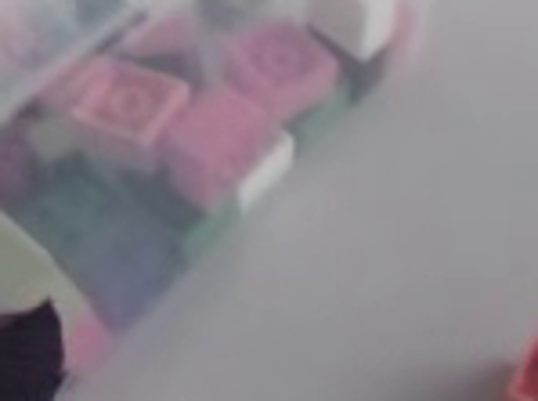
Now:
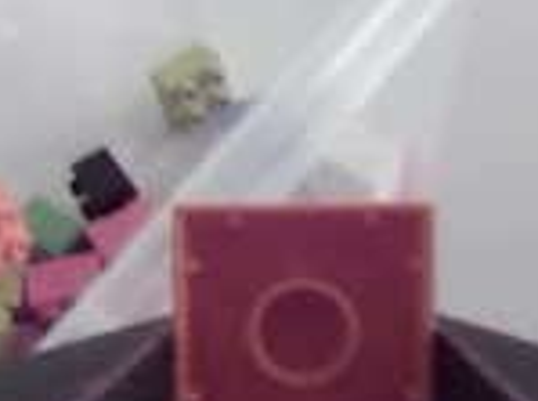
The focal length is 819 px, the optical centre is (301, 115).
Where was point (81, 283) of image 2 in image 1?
[82, 91]
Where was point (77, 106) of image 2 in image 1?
out of view
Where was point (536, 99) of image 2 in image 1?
out of view
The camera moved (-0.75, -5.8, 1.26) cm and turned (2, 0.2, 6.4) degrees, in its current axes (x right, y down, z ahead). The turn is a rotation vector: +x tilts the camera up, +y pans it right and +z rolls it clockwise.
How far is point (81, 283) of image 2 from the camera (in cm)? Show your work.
Same point in image 1: (82, 91)
Lens distortion: too large to triangulate
Estimated depth ≈ 31.2 cm
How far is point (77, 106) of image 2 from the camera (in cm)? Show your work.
Same point in image 1: out of view, so can't triangulate
Estimated depth ≈ 36.3 cm
